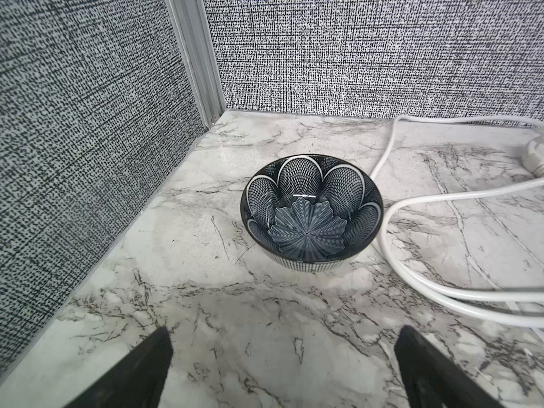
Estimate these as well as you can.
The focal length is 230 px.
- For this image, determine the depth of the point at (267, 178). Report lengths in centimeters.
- Approximately 21.2 centimeters.
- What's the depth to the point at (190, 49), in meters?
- Around 0.406 meters.
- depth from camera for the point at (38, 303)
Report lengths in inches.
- The depth is 9.3 inches.
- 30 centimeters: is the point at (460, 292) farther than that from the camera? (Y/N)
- N
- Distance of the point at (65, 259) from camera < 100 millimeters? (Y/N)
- N
